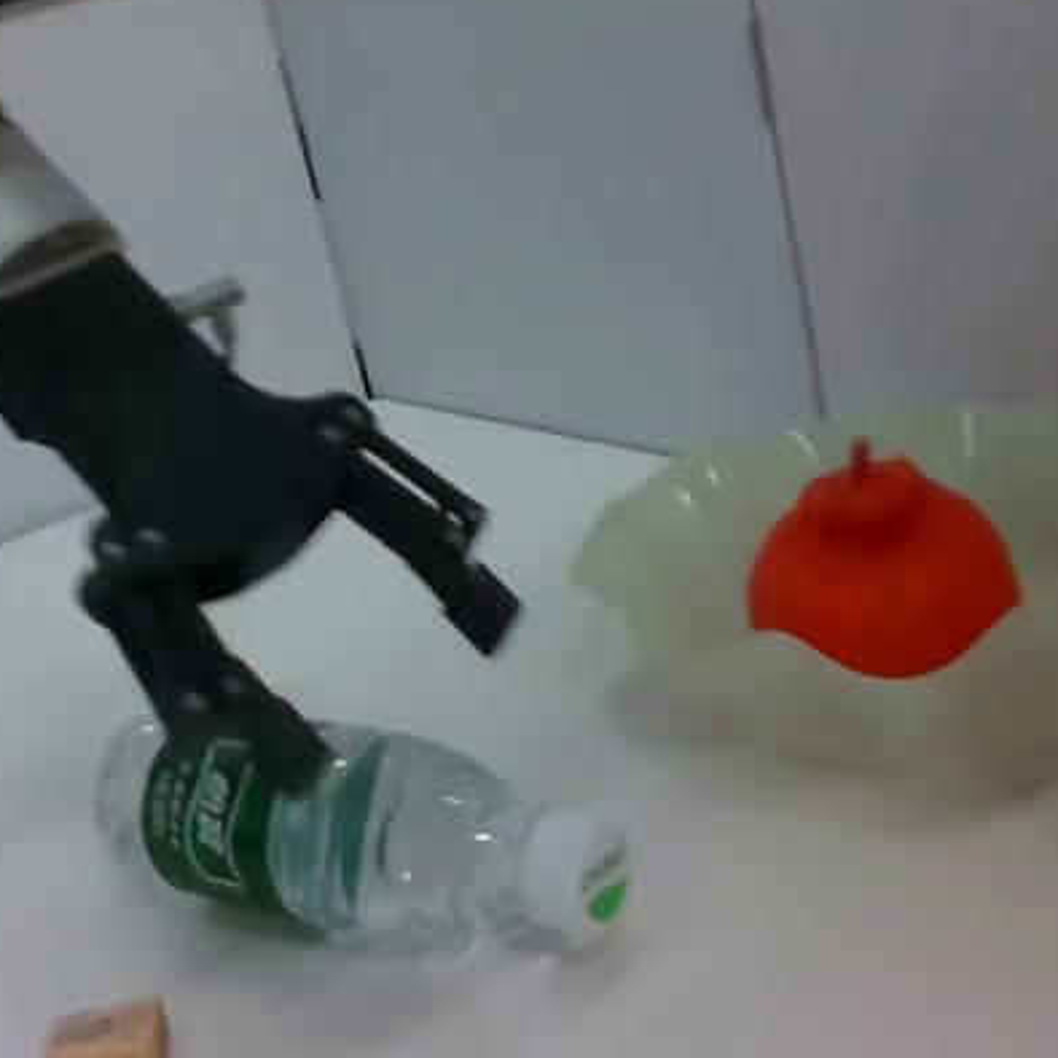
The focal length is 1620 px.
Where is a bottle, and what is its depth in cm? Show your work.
Pixel: (409, 855)
Endpoints: (341, 937), (384, 735)
Size in the image = √((384 - 341)² + (937 - 735)²) = 207 px
True size ≈ 5.9 cm
Distance from the camera = focal length · true size / size in the image = 1620 · 5.9 / 207 = 46.2 cm
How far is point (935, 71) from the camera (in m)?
0.610
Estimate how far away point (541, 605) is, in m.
0.698
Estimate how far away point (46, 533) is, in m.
0.965
